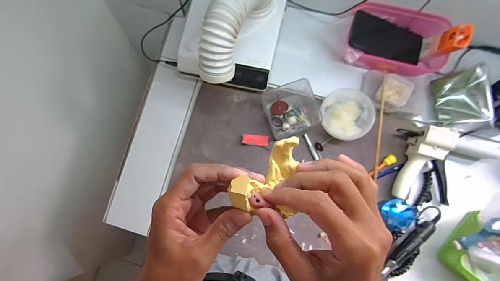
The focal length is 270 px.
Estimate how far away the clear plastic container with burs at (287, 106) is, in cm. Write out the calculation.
Edges: (282, 85), (299, 136)
Physical size ≈ 11.0 cm
Size in the image = √((299 - 282)² + (136 - 85)²) = 54 px
Depth = focal length · physical size / size in the image = 270 · 11.0 / 54 = 55.0 cm
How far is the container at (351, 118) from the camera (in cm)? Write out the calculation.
Edges: (320, 114), (376, 114)
Physical size ≈ 11.3 cm
Size in the image = 376 - 320 = 56 px
Depth = focal length · physical size / size in the image = 270 · 11.3 / 56 = 54.5 cm
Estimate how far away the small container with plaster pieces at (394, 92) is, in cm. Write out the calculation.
Edges: (400, 76), (386, 108)
Physical size ≈ 7.0 cm
Size in the image = √((400 - 386)² + (108 - 76)²) = 35 px
Depth = focal length · physical size / size in the image = 270 · 7.0 / 35 = 54.0 cm
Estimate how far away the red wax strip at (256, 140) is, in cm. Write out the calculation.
Edges: (241, 139), (268, 141)
Physical size ≈ 5.8 cm
Size in the image = √((268 - 241)² + (141 - 139)²) = 27 px
Depth = focal length · physical size / size in the image = 270 · 5.8 / 27 = 58.0 cm
